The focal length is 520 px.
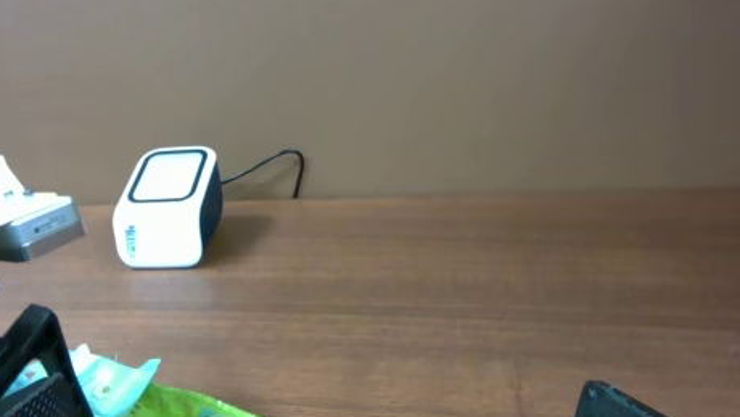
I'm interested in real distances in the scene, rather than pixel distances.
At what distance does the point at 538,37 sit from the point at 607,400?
1.728 ft

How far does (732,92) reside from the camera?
0.57m

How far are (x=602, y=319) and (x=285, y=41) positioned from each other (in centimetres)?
41.1

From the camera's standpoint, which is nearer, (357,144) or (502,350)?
(502,350)

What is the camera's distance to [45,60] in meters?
0.59

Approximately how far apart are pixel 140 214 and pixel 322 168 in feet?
0.74

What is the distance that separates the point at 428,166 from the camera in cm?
62.3

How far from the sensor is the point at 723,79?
56.3 cm

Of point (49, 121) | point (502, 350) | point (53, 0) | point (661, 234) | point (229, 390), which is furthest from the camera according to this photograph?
point (49, 121)

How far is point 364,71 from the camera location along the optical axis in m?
0.58

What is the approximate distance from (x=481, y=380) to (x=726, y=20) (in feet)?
1.45

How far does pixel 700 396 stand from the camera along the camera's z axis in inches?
13.25

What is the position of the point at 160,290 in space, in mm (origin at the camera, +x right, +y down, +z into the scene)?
(-197, 77, 471)

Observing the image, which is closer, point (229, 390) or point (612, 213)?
point (229, 390)

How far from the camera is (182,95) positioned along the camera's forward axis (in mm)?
601

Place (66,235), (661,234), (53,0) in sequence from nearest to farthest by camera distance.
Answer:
(66,235)
(661,234)
(53,0)

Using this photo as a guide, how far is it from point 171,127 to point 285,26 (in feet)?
0.62

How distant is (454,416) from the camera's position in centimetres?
32.8

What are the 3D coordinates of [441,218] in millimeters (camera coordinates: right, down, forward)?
(76, 11, 573)

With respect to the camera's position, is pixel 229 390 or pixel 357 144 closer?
pixel 229 390

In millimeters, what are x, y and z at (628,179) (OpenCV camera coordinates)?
(290, -33, 617)

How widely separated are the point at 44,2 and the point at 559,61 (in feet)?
1.88

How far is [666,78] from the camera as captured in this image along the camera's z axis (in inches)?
22.24
